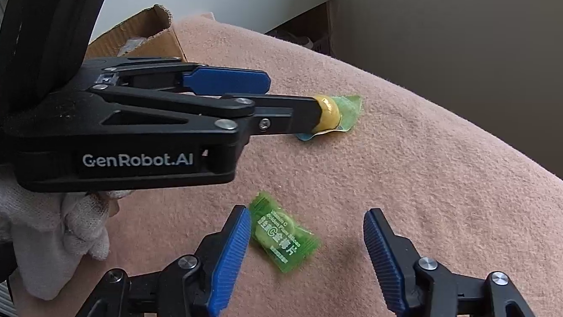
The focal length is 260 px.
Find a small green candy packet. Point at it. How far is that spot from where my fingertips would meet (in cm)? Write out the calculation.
Where the fingertips would meet: pixel (306, 218), depth ≈ 12.9 cm
Small green candy packet: pixel (284, 237), depth ≈ 12.9 cm
Ahead = object depth − fingertip depth = 12.9 − 12.9 = 0.0 cm
Right of the fingertips ≈ -1.2 cm
Down from the fingertips ≈ 1.1 cm
Total distance = √(ahead² + right² + down²) = √(0.0² + (-1.2)² + 1.1²) = 1.6 cm
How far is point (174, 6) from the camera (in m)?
0.375
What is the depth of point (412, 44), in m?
0.583
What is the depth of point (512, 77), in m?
0.426
